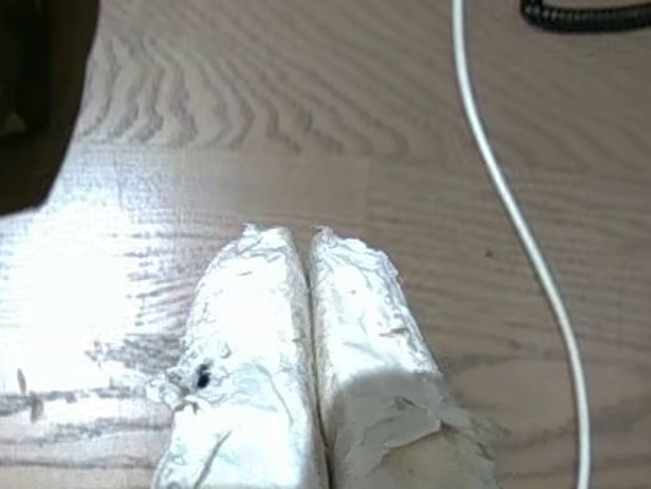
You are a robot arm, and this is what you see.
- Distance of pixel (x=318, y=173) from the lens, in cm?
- Roughly 64.0 centimetres from the viewpoint.
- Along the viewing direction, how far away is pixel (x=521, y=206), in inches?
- It's roughly 25.6 inches from the lens.
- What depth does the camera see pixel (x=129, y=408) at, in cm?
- About 59.8 centimetres.
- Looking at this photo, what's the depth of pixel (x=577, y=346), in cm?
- It's roughly 63.8 centimetres from the lens.
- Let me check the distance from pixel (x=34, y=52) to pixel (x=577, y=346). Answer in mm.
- Looks like 402 millimetres.
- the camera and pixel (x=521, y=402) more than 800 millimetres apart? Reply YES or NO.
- NO.
